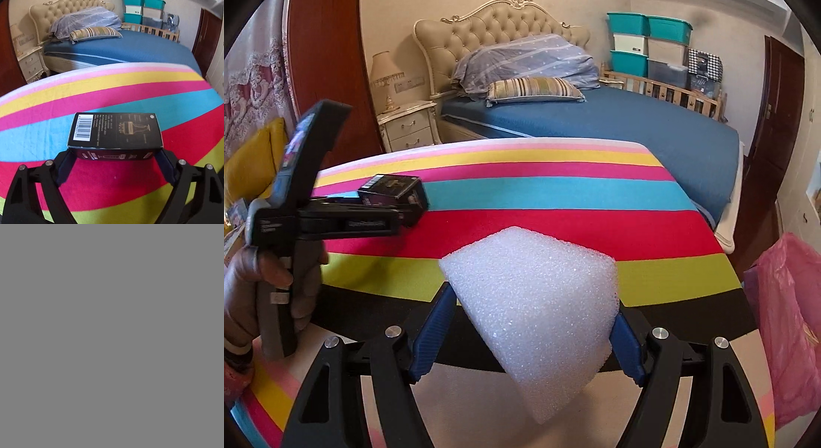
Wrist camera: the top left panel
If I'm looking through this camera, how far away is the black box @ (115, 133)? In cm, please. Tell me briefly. The camera is separated from the black box @ (115, 133) by 9.8 centimeters.
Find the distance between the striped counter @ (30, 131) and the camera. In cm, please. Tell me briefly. From where the picture was taken, the striped counter @ (30, 131) is about 13.9 centimeters away.
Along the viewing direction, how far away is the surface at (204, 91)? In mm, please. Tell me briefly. From the viewpoint of this photo, the surface at (204, 91) is 221 millimeters away.
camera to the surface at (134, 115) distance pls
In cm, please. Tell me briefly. The camera is separated from the surface at (134, 115) by 11.1 centimeters.
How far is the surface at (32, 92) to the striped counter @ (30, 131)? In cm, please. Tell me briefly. The real-world distance between the surface at (32, 92) and the striped counter @ (30, 131) is approximately 11.2 centimeters.
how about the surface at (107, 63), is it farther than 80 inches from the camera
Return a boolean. false
